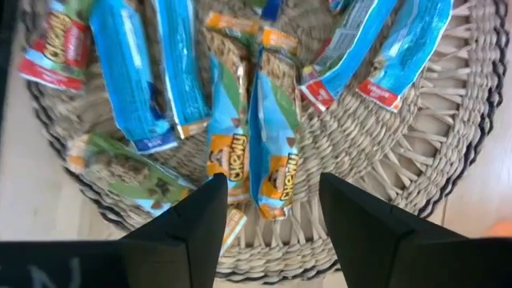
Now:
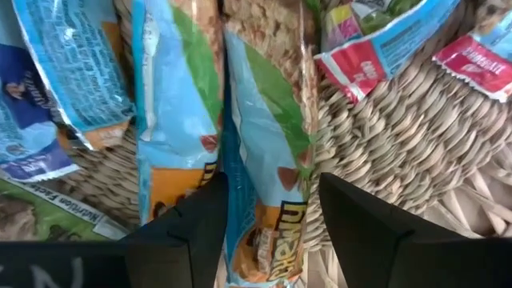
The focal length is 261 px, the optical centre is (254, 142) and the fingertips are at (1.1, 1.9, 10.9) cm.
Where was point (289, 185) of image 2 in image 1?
[291, 145]
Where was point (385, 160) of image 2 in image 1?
[339, 144]
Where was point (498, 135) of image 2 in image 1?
[396, 130]
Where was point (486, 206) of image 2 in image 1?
[397, 170]
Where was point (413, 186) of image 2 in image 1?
[356, 159]
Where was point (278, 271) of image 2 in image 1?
[285, 193]
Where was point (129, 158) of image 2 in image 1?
[197, 144]
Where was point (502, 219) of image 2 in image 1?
[407, 177]
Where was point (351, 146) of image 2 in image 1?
[320, 136]
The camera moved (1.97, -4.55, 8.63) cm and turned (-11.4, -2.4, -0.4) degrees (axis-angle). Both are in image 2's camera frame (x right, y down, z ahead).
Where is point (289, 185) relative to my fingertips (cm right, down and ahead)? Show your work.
Match in image 1: (291, 145)
Lens distortion: small
With the camera's turn undone = (291, 145) rotated by (11.4, 2.4, 0.4) degrees = (303, 93)
Shift in y = 93 − 185 = -92 px
Pixels from centre = 93 − 142 = -49 px
Depth = (focal length × move down − pixels from centre × move ahead) ÷ shift = (261 × (-4.55) − (-49) × 8.63) ÷ (-92) = (-1187.55 − (-422.87)) ÷ (-92) = -764.68 ÷ (-92) = 8.3 cm
Right of the camera = (x − centre x) × depth ÷ focal length = (289 − 254) × 8.3 ÷ 261 = 1.1 cm
Down from the camera = (y − centre y) × depth ÷ focal length = (185 − 142) × 8.3 ÷ 261 = 1.4 cm
Offset = (right, down, depth) − fingertips = (1.1, 1.4, 8.3) − (1.1, 1.9, 10.9) = (0.0, -0.5, -2.6) cm
If I closed now, would that point be between the fingertips? maybe
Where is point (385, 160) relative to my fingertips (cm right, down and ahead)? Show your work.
Match in image 1: (339, 144)
Lens distortion: small
With the camera's turn undone = (339, 144) rotated by (11.4, 2.4, 0.4) degrees = (353, 92)
Shift in y = 92 − 160 = -68 px
Pixels from centre = 92 − 142 = -50 px
Depth = (focal length × move down − pixels from centre × move ahead) ÷ shift = (261 × (-4.55) − (-50) × 8.63) ÷ (-68) = (-1187.55 − (-431.5)) ÷ (-68) = -756.05 ÷ (-68) = 11.1 cm
Right of the camera = (x − centre x) × depth ÷ focal length = (385 − 254) × 11.1 ÷ 261 = 5.6 cm
Down from the camera = (y − centre y) × depth ÷ focal length = (160 − 142) × 11.1 ÷ 261 = 0.8 cm
Offset = (right, down, depth) − fingertips = (5.6, 0.8, 11.1) − (1.1, 1.9, 10.9) = (4.5, -1.1, 0.2) cm
If I closed now, would that point be between the fingertips? maybe
